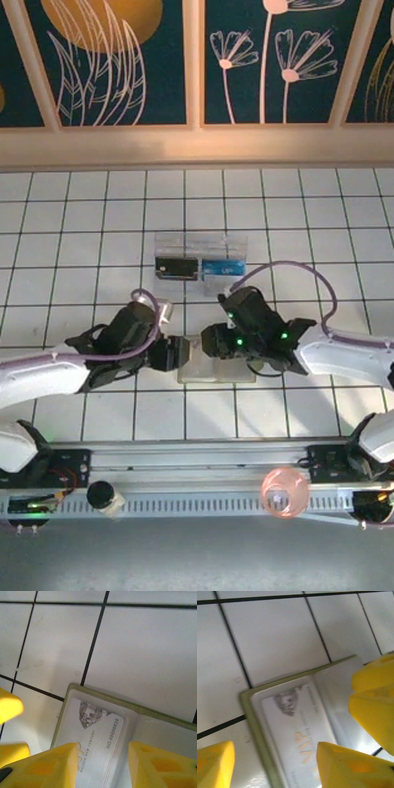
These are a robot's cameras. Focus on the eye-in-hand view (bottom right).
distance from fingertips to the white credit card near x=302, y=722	5.3 cm
